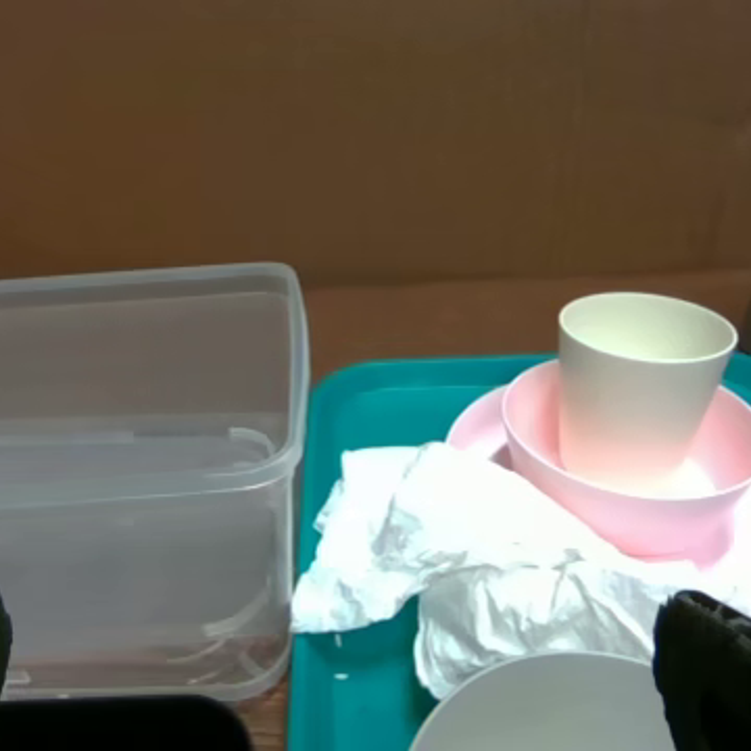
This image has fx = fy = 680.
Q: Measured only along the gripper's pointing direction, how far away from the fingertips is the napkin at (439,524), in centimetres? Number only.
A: 15.4
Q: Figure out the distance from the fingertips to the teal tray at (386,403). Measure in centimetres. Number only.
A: 34.2
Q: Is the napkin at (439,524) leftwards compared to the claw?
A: No.
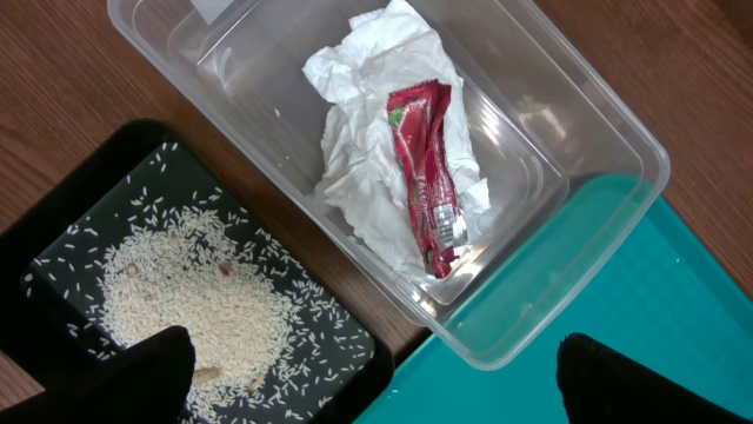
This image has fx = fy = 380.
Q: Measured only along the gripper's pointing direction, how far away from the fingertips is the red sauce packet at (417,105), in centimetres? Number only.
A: 20.8
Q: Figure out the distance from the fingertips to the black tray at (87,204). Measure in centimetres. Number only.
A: 30.6
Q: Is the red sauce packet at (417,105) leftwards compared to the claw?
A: No.
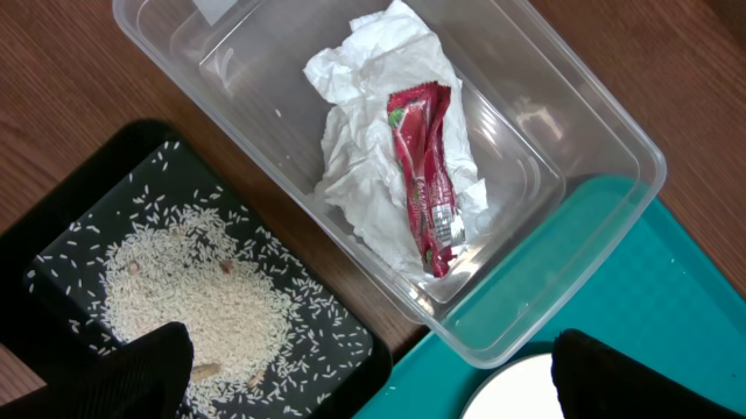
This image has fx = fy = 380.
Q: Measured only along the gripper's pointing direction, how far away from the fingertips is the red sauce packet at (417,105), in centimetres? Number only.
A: 20.8
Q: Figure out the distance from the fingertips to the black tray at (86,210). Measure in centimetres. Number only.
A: 30.7
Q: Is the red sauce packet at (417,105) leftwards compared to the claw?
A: No.
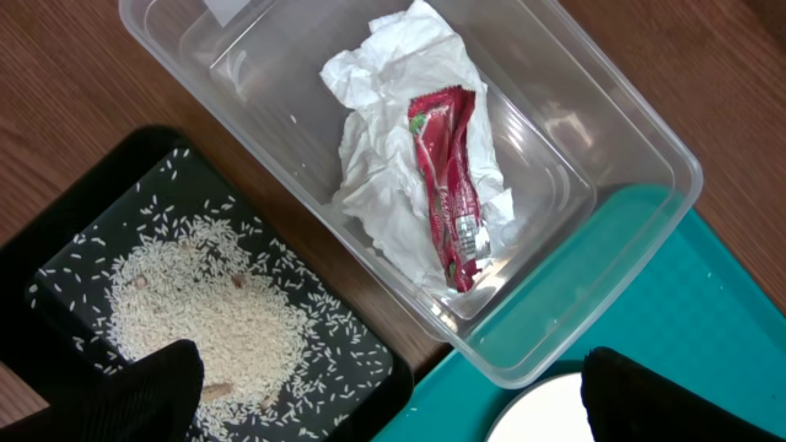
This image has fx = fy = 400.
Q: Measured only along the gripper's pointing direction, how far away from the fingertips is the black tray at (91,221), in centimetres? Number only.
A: 19.6
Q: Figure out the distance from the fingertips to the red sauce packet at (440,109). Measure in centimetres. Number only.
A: 21.2
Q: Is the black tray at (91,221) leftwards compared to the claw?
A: Yes.
